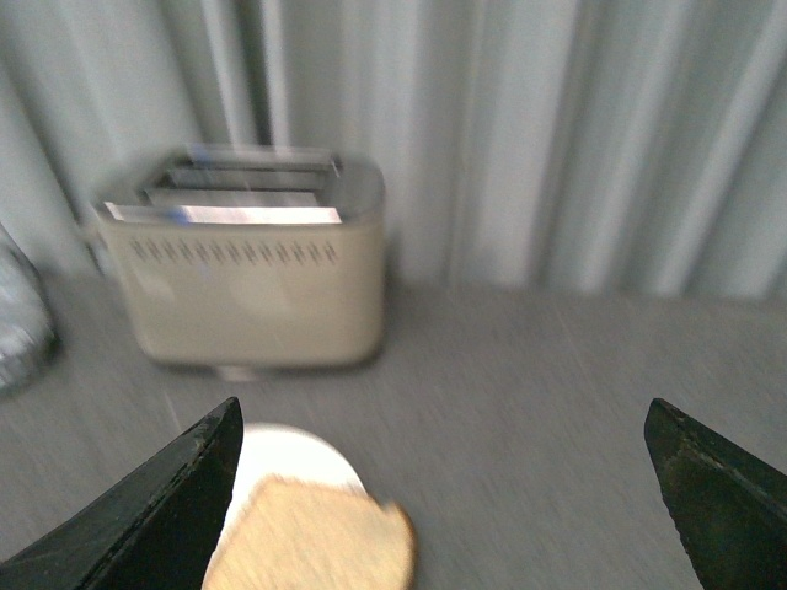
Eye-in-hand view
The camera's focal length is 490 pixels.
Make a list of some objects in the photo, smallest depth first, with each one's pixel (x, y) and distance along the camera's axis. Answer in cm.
- bread slice: [290, 535]; 33.9 cm
- beige toaster: [221, 256]; 40.6 cm
- white plate: [266, 449]; 41.0 cm
- clear plastic bag: [27, 331]; 47.5 cm
- grey curtain: [609, 145]; 57.1 cm

